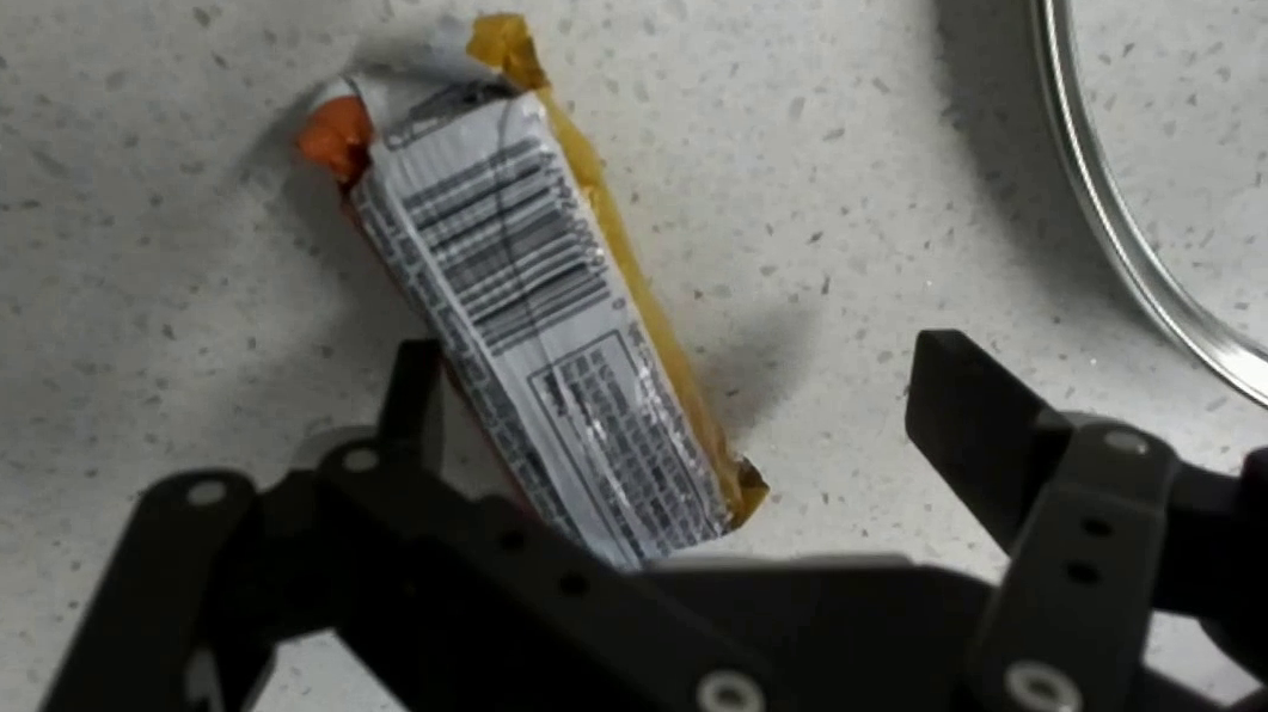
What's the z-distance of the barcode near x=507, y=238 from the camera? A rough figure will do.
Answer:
15 cm from the camera.
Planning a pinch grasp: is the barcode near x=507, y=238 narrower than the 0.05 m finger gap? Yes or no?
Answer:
yes
